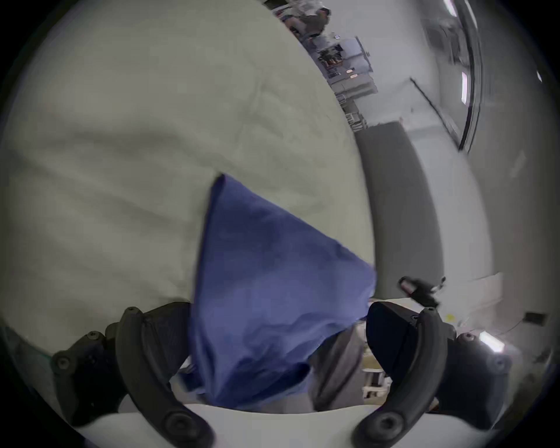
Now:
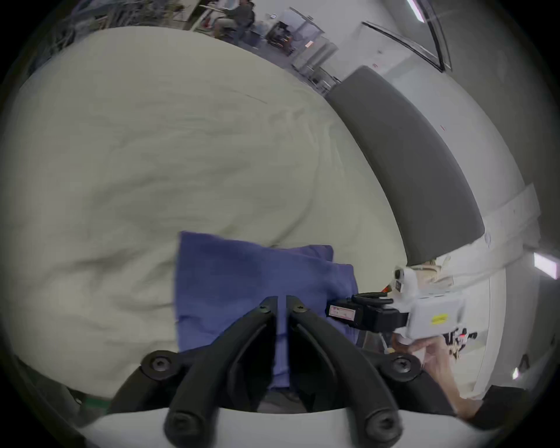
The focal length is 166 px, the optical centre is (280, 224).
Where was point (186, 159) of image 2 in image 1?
[299, 136]
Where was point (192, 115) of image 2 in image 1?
[299, 103]
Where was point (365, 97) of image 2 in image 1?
[389, 149]
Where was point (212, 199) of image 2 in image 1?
[310, 177]
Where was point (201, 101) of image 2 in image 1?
[302, 94]
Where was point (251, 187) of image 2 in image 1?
[325, 183]
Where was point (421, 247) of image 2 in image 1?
[388, 287]
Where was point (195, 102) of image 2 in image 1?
[300, 93]
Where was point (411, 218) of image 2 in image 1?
[387, 261]
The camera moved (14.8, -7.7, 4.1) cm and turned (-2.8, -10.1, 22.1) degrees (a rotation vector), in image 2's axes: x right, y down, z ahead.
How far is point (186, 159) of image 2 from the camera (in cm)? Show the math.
In image 1: (299, 136)
Lens distortion: too large to triangulate
Depth ≈ 20.1 cm
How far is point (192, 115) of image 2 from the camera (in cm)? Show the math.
In image 1: (299, 103)
Lens distortion: too large to triangulate
Depth ≈ 23.3 cm
